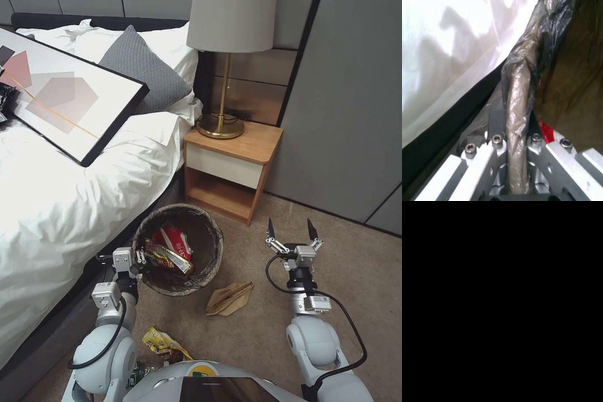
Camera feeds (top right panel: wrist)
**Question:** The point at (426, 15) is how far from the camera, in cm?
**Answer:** 17.2 cm

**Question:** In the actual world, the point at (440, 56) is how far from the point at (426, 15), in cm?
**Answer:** 5.3 cm

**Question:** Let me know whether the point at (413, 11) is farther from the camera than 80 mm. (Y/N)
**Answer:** Y

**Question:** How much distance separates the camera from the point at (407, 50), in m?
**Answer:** 0.170 m

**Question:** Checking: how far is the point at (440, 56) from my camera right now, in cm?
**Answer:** 21.6 cm

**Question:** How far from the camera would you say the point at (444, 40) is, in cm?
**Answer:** 20.9 cm

